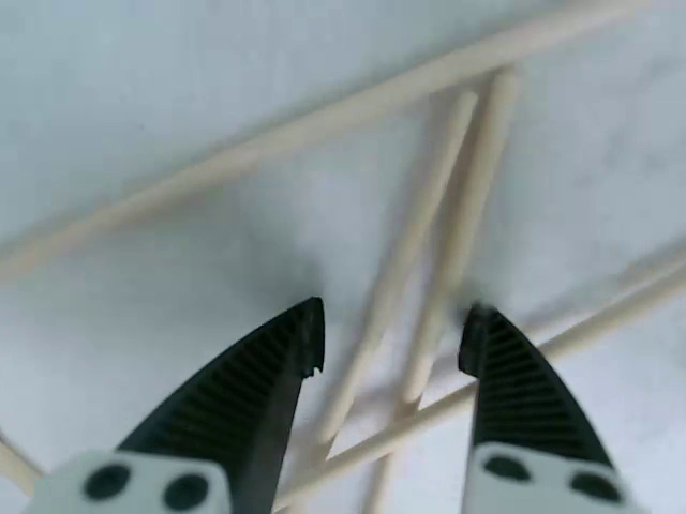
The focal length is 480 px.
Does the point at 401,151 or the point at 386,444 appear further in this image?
the point at 386,444

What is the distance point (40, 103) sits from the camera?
4.09 inches

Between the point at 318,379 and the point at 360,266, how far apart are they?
3.6 centimetres

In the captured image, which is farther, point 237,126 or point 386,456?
point 386,456

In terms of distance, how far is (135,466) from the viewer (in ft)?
0.248

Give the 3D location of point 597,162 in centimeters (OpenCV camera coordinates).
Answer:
(5.4, -2.1, 10.8)

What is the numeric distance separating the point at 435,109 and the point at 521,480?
0.240 ft

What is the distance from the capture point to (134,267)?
0.392 ft

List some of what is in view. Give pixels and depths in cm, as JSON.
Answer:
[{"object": "longer chopstick", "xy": [321, 119], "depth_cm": 10.5}]

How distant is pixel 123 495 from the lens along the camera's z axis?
0.233ft

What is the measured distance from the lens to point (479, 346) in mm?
112

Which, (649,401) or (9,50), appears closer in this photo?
(9,50)

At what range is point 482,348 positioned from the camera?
10.8 cm

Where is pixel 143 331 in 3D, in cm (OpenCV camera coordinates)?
(-5.5, 1.9, 12.7)

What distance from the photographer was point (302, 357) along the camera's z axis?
0.371ft

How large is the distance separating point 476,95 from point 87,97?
83 mm

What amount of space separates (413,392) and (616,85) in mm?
89

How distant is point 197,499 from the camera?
0.073m
